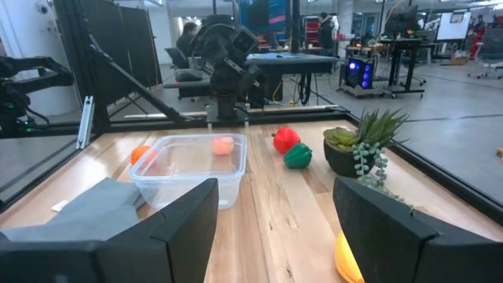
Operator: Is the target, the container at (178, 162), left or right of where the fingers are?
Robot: left
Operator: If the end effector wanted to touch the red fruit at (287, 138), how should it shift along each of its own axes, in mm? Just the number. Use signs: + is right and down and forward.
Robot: (+62, +129, +423)
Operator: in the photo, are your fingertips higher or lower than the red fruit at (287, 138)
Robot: lower
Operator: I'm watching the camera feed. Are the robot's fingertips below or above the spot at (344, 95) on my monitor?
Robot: below
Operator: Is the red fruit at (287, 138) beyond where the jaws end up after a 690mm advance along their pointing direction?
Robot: no
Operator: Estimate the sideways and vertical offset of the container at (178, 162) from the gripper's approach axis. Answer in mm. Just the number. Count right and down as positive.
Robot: (-162, +162)
